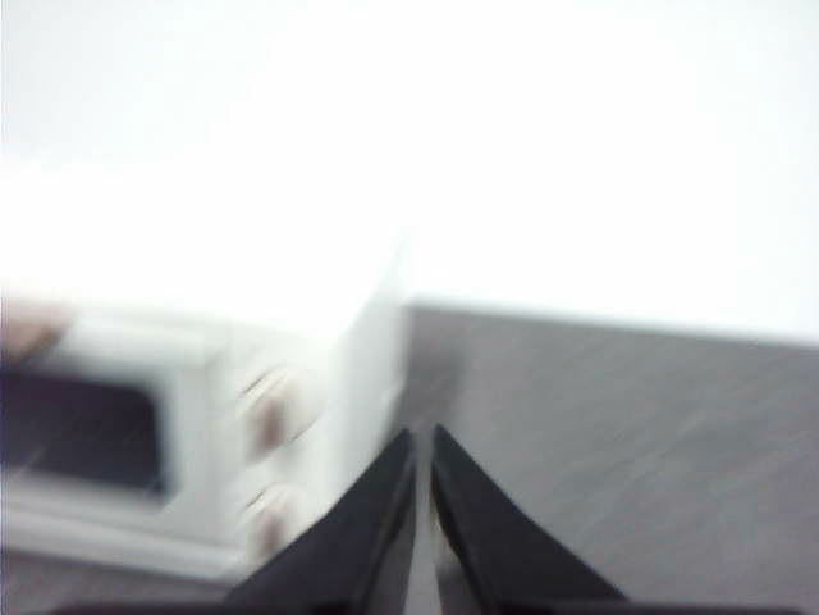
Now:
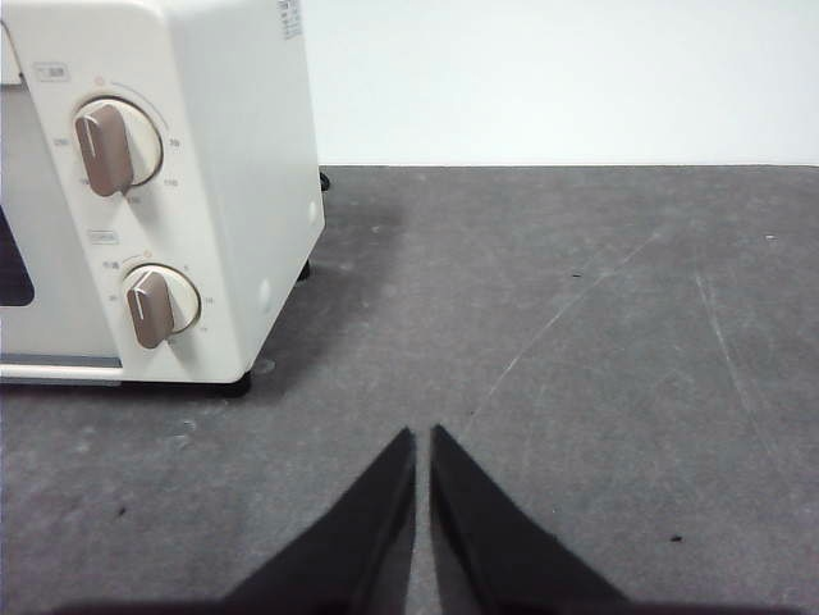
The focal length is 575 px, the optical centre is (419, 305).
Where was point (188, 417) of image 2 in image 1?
hidden
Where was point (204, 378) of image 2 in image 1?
hidden
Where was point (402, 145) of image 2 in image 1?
[460, 289]
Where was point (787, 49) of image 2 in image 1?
out of view
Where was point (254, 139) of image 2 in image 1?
[370, 371]
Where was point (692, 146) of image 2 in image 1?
[727, 320]
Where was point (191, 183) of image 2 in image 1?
[331, 439]
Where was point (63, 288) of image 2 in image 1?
[205, 491]
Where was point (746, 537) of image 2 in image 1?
out of view
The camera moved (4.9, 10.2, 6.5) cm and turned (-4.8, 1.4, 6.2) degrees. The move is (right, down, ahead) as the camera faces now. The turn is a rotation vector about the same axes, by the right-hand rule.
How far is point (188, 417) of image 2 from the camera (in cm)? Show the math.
Same point in image 1: hidden, so can't triangulate
Estimated depth ≈ 32.0 cm
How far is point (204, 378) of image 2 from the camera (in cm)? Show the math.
Same point in image 1: hidden, so can't triangulate
Estimated depth ≈ 30.1 cm
